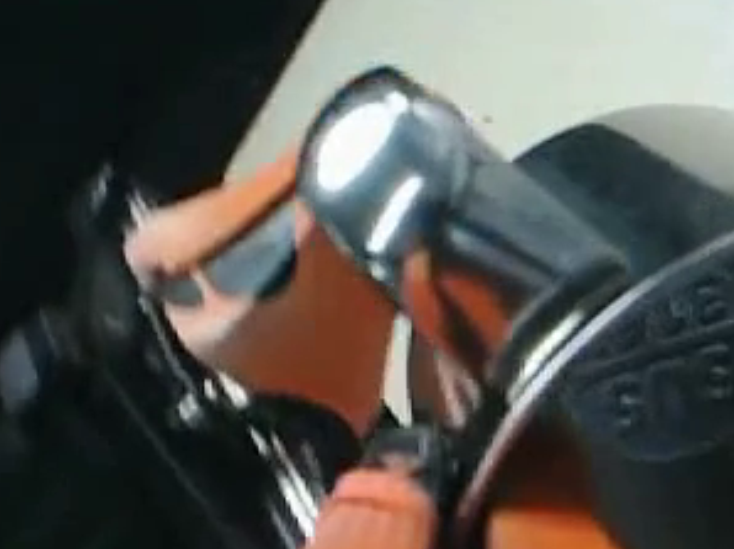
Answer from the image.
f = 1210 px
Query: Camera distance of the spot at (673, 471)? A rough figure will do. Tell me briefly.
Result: About 17 centimeters from the camera.
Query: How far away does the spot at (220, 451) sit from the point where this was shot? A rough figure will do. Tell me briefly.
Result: About 25 centimeters.
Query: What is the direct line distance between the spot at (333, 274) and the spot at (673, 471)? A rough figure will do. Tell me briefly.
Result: Around 9 centimeters, point to point.
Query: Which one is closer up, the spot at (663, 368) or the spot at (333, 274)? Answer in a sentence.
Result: The spot at (663, 368) sits closer.
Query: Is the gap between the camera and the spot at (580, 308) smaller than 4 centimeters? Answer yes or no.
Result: no
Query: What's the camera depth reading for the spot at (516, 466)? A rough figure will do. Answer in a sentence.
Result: I'd say 10 centimeters.
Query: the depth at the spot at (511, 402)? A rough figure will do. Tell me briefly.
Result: Looks like 10 centimeters.
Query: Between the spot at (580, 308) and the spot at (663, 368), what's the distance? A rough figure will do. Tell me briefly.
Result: 7 centimeters or so.
